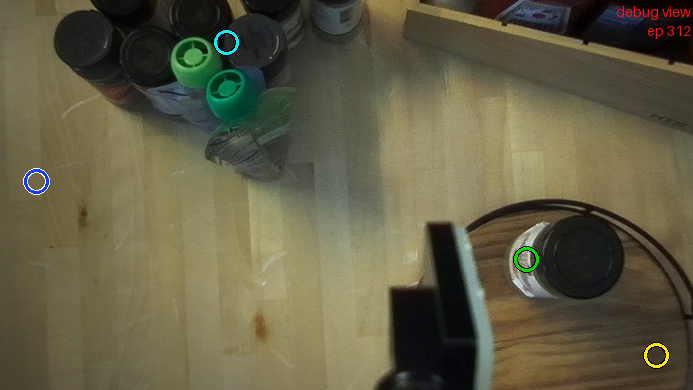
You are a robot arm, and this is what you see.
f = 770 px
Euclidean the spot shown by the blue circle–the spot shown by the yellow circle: 52.7 centimeters
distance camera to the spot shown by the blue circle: 65.1 centimeters
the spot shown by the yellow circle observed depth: 61.1 centimeters
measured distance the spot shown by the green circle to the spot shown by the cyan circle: 25.9 centimeters
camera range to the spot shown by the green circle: 53.1 centimeters
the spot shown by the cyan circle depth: 55.2 centimeters
